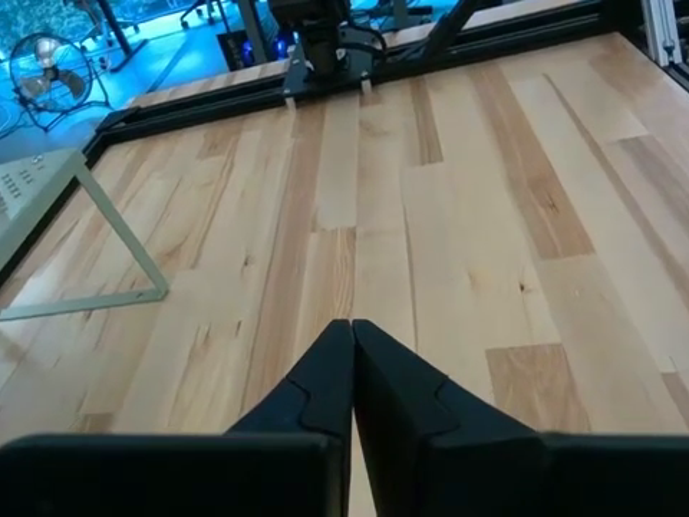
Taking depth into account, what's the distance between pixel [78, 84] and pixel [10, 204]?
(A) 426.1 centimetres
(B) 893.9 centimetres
(A) 426.1 centimetres
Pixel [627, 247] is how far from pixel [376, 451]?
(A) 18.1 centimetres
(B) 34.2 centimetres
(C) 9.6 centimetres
(B) 34.2 centimetres
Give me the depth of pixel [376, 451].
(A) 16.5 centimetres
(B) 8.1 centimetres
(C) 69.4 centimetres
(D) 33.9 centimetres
(B) 8.1 centimetres
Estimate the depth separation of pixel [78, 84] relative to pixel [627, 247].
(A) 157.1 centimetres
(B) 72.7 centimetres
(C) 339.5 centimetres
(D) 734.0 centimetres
(C) 339.5 centimetres
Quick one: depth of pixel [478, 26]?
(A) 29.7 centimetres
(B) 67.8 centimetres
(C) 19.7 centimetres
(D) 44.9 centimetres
(B) 67.8 centimetres
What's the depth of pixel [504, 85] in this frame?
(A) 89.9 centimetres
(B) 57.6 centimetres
(B) 57.6 centimetres
